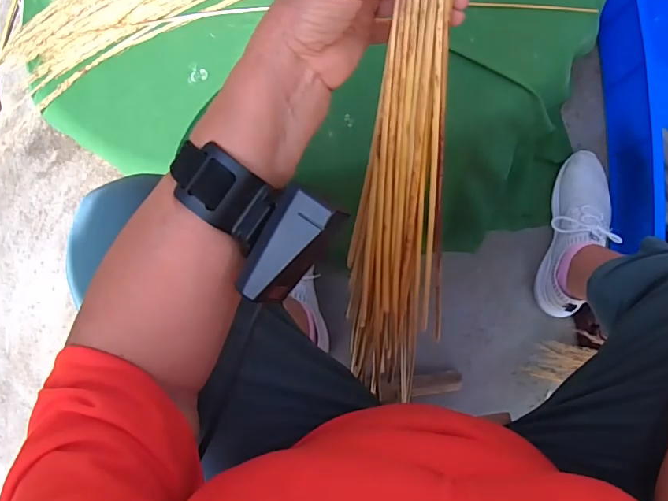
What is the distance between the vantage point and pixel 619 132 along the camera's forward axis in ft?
2.16

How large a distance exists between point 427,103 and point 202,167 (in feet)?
0.48

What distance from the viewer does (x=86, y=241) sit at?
30.4cm

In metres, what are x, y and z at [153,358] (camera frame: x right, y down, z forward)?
(-0.104, 0.059, 0.257)

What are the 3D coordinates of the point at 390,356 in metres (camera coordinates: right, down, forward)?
(0.053, 0.100, 0.448)

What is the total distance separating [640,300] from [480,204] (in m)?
0.33

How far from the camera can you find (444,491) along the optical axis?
0.735 ft

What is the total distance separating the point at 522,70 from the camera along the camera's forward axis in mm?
513

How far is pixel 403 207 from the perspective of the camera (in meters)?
0.34

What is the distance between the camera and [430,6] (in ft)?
0.84

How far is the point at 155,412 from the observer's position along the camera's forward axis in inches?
9.35

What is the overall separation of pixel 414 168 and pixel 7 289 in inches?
32.83

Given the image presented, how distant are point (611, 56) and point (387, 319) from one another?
2.038 feet

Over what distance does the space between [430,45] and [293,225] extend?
5.43 inches

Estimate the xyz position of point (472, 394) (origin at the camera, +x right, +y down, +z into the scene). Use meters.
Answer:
(0.218, 0.232, 0.730)

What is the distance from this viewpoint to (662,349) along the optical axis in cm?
28.9

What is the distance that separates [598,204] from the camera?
2.104 feet
